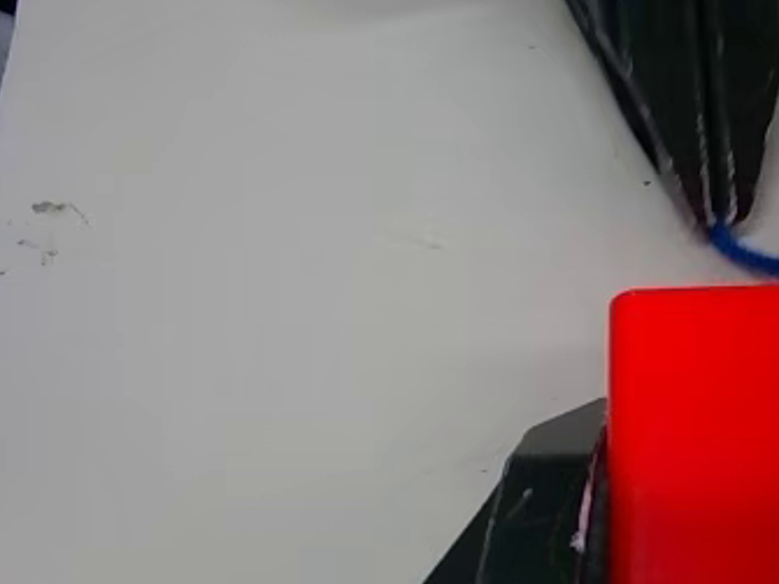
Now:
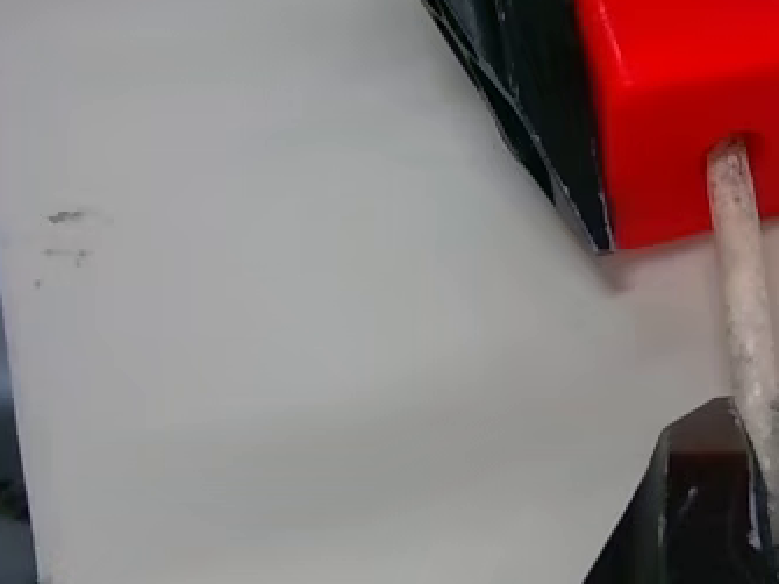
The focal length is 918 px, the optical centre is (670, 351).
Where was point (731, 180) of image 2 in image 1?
moved
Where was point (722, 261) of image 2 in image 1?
moved
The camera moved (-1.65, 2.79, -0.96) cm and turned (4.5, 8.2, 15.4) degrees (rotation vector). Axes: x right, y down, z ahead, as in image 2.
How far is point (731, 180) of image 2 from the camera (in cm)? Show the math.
Match in image 1: it moved, so can't triangulate
Depth: about 10.3 cm
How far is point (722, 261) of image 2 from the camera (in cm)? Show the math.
Match in image 1: it moved, so can't triangulate
Depth: about 10.1 cm
